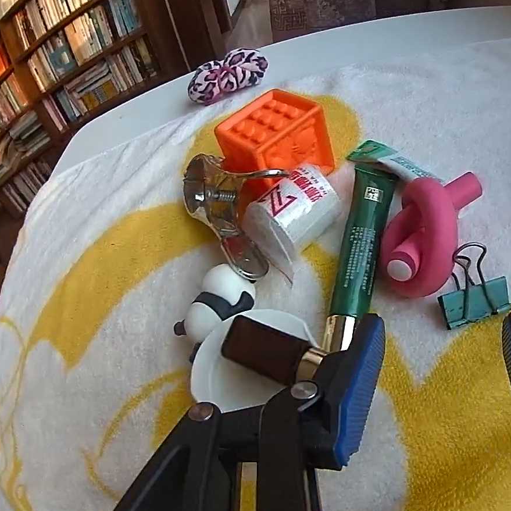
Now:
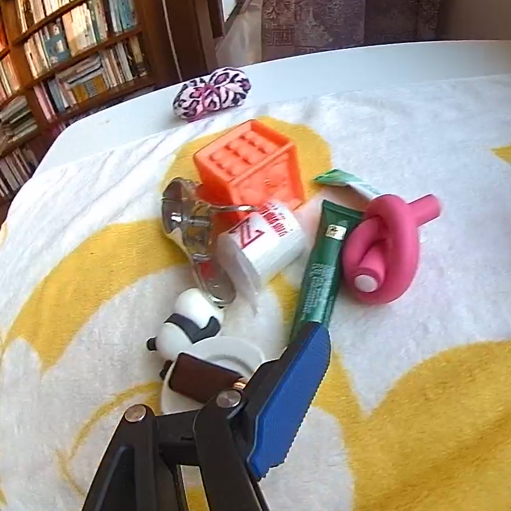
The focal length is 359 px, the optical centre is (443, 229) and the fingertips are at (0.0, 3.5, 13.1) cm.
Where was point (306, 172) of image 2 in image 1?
[334, 139]
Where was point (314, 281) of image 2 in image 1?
[355, 244]
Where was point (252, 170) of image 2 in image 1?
[278, 136]
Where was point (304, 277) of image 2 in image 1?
[342, 243]
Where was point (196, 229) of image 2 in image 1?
[221, 205]
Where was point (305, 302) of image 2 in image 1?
[347, 267]
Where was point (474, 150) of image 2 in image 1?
[506, 107]
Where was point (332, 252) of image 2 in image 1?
[370, 215]
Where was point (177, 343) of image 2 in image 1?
[207, 324]
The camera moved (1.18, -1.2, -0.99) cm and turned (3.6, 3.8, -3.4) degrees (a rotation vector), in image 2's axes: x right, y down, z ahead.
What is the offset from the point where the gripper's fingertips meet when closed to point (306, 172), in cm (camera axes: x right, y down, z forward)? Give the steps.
Same point in image 1: (334, 139)
Lens distortion: too large to triangulate
Depth: about 26.1 cm
Right of the camera: about -10.6 cm
Down from the camera: about -4.4 cm
From the fingertips = (right, down, depth) - fingertips = (-10.6, -4.4, 26.1) - (0.0, 3.5, 13.1) = (-10.6, -7.9, 13.0) cm
Between the fingers? no
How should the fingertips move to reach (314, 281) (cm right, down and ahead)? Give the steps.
Same point in image 1: (355, 244)
Lens distortion: too large to triangulate
Depth: about 18.3 cm
Right of the camera: about -6.9 cm
Down from the camera: about 2.8 cm
From the fingertips = (right, down, depth) - fingertips = (-6.9, 2.8, 18.3) - (0.0, 3.5, 13.1) = (-6.9, -0.7, 5.2) cm
Between the fingers? no
